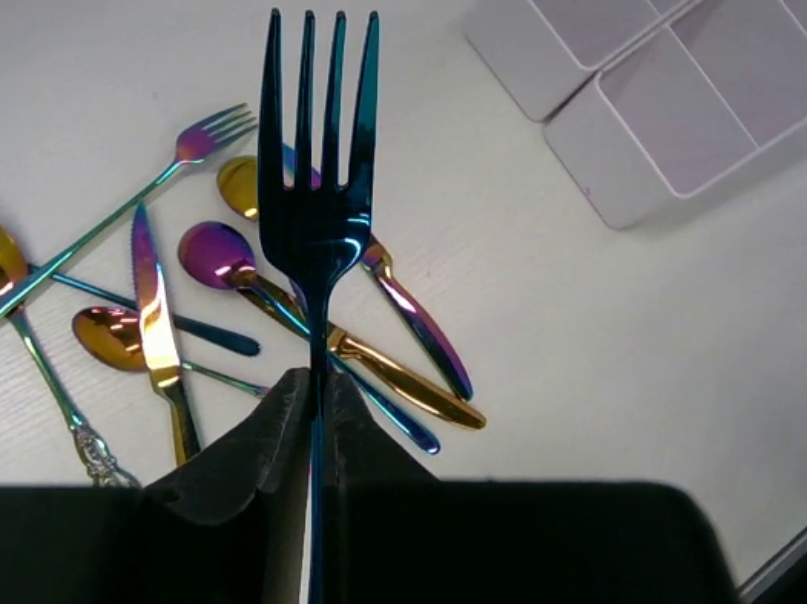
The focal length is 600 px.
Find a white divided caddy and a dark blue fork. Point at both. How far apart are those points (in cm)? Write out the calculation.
White divided caddy: pixel (594, 82), depth ≈ 36.1 cm
Dark blue fork: pixel (316, 230), depth ≈ 13.0 cm
Offset across the image ≈ 20.1 cm
Depth offset = 36.1 - 13.0 = 23.1 cm
Straight-line distance = sqrt(offset across the image^2 + depth offset^2) = sqrt(20.1^2 + 23.1^2) = 30.6 cm
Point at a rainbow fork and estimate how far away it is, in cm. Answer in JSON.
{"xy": [201, 137], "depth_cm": 37.3}
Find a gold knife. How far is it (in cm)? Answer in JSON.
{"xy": [158, 331], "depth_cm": 35.4}
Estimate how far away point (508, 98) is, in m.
0.428
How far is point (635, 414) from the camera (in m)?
0.405
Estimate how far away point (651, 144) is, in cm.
40.8
